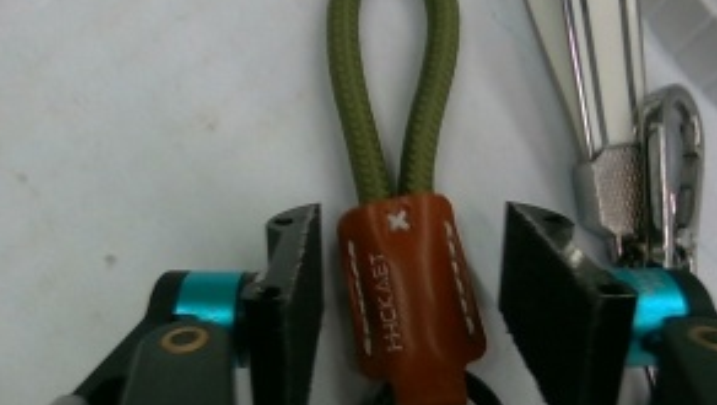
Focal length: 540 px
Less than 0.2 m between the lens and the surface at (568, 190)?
yes

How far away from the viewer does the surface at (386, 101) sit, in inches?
About 4.7 in from the camera.

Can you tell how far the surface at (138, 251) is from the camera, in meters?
I'd say 0.110 m.

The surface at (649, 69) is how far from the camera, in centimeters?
I'd say 12.4 cm.

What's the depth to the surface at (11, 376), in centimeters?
10.3 cm from the camera.

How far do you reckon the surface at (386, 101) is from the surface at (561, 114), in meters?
Best guess: 0.039 m.

